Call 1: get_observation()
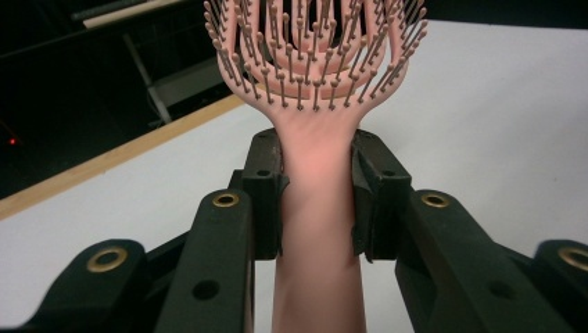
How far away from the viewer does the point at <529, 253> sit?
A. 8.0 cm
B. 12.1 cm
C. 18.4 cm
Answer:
C. 18.4 cm
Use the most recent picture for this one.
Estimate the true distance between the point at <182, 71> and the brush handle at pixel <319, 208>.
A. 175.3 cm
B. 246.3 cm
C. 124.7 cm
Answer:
A. 175.3 cm
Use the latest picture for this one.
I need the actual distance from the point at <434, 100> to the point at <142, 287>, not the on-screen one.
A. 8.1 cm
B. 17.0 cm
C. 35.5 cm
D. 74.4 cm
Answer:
C. 35.5 cm
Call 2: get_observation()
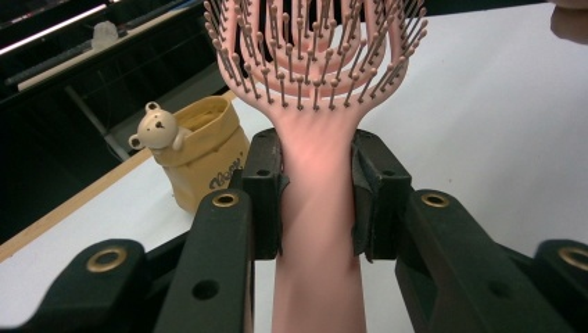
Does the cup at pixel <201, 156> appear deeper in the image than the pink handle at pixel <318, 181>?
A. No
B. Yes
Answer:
B. Yes
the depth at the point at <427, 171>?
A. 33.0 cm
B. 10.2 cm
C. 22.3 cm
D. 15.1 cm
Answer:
C. 22.3 cm
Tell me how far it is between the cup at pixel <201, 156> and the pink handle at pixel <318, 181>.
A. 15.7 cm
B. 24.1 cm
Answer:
A. 15.7 cm
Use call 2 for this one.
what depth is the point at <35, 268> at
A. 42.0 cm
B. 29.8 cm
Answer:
B. 29.8 cm
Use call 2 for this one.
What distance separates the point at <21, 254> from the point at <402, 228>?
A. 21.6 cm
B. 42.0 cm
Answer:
B. 42.0 cm
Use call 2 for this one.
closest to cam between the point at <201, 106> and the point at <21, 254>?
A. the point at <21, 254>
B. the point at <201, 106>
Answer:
B. the point at <201, 106>
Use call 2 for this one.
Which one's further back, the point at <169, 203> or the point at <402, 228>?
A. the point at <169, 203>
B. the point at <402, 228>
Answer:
A. the point at <169, 203>
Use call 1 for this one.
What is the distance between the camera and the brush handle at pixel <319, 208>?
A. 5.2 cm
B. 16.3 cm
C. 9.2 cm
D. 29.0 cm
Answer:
C. 9.2 cm
